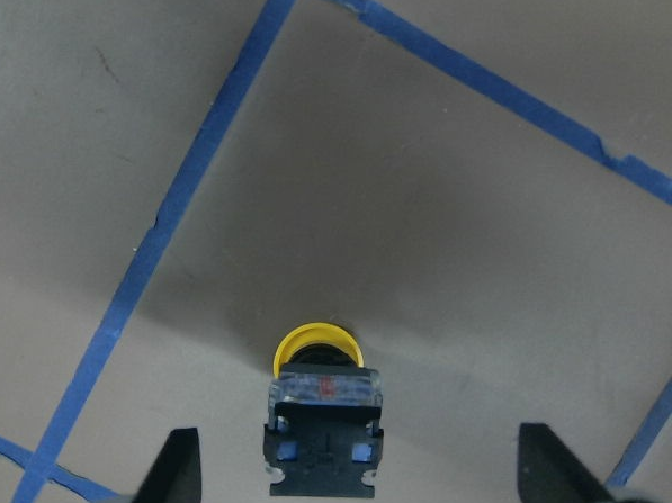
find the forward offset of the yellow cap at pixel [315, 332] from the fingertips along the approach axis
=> approx. 6.8 centimeters
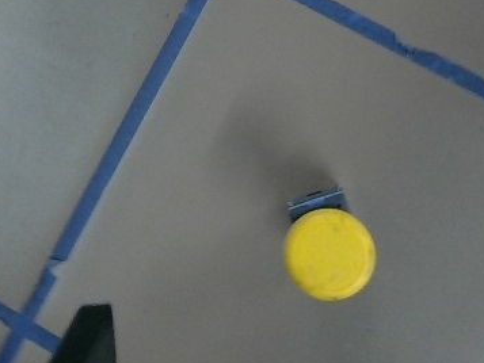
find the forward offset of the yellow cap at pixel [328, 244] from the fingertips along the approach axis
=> approx. 10.4 centimeters
